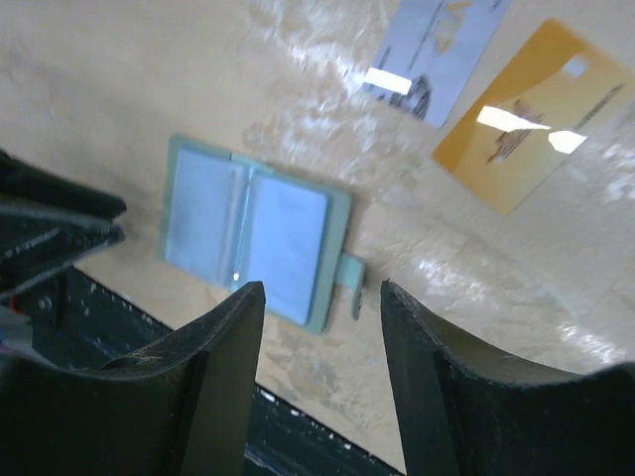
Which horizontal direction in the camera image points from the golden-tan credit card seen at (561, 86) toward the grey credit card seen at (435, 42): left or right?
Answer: left
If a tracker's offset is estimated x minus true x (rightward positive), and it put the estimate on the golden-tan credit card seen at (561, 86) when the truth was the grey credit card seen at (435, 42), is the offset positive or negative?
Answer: positive
